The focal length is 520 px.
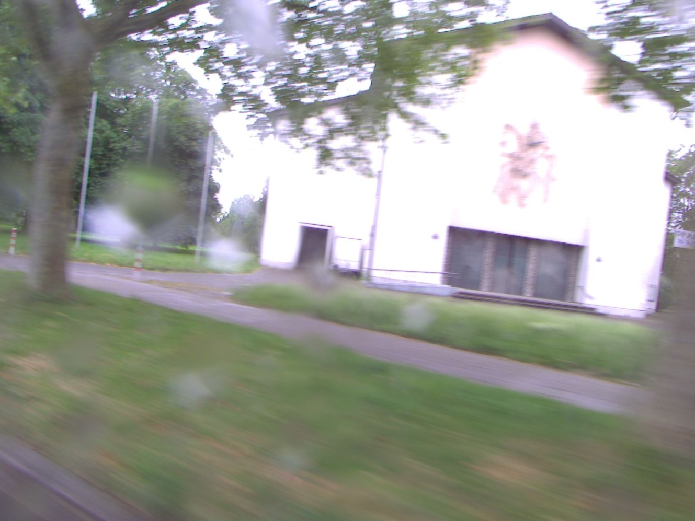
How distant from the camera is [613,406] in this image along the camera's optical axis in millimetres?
6011

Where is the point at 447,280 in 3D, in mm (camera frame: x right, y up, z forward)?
(5252, -1043, 26691)

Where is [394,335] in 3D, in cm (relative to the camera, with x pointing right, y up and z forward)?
(95, -144, 1016)

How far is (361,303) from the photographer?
1202 centimetres

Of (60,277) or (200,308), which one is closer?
(60,277)

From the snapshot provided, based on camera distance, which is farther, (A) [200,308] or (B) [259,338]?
(A) [200,308]

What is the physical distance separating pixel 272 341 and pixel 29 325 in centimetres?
313

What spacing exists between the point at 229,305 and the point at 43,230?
4.47m

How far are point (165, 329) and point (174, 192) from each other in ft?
87.2

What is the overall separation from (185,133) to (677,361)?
32417 mm

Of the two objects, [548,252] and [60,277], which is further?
[548,252]

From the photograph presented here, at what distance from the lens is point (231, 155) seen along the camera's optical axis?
74.8m

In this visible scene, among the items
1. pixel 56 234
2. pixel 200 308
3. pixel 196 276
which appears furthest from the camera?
pixel 196 276

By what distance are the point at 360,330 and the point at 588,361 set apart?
4.35 m

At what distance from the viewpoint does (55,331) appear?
22.6 feet

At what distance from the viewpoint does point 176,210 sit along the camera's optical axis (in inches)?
1297

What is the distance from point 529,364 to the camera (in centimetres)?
855

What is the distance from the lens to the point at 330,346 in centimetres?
784

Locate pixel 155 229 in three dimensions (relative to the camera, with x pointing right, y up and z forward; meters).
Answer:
(-11.41, 1.78, 31.78)

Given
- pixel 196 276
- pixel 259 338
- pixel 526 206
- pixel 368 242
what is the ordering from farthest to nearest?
pixel 368 242 → pixel 526 206 → pixel 196 276 → pixel 259 338

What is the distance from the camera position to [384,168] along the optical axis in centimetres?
2686

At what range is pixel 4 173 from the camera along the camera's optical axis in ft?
105

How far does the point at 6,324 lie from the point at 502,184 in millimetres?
24623
